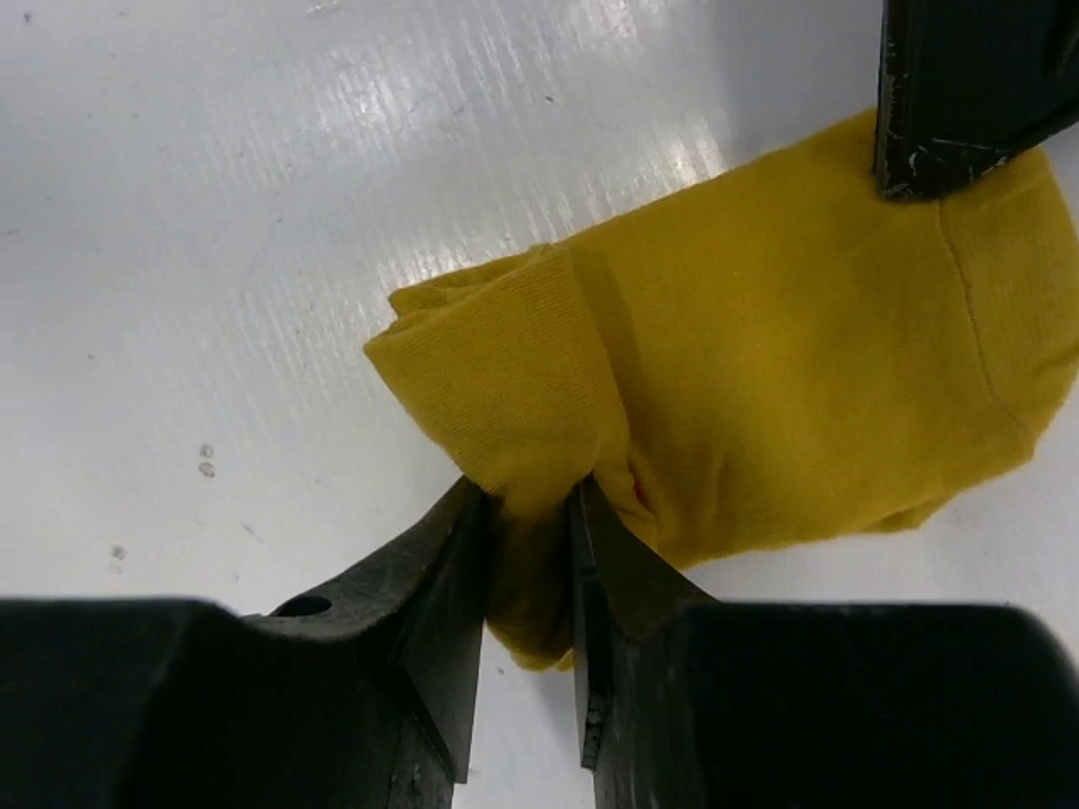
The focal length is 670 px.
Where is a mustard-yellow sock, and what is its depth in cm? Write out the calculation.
Position in the image: (781, 358)
Endpoints: (682, 190), (814, 539)
Size in pixels = sqrt((814 - 682)**2 + (539 - 190)**2) = 373 px
True size ~ 8.1 cm
Distance = focal length * true size / size in pixels = 670 * 8.1 / 373 = 14.5 cm
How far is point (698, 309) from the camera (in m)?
0.143
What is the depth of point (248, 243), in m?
0.164
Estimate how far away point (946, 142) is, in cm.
11.8
